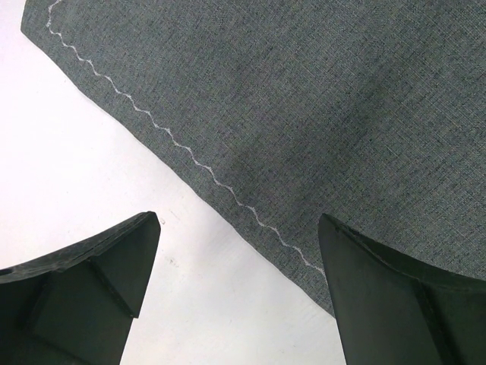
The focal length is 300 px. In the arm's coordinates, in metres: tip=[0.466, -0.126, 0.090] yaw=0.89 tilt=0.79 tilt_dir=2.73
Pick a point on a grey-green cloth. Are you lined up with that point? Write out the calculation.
Grey-green cloth: at (294, 110)
Spot straight below the gripper: (264, 194)
Gap right in the picture ≈ 0.021 m
Gap up in the picture ≈ 0.060 m
Picture right, in the arm's axes = (cos(yaw), sin(yaw)) = (cos(0.89), sin(0.89)) = (0.629, 0.777)
Picture up, in the arm's axes = (-sin(yaw), cos(yaw)) = (-0.777, 0.629)
Move = gap right · picture right + gap up · picture up = 0.021 · (0.629, 0.777) + 0.060 · (-0.777, 0.629) = (-0.033, 0.054) m
Goal = tip + move = (0.466, -0.126) + (-0.033, 0.054) = (0.433, -0.072) m
Distance to move = √((-0.033)² + 0.054²) = 0.063 m
Lined up (within 0.02 m)? 0.063 ≥ 0.02, so no
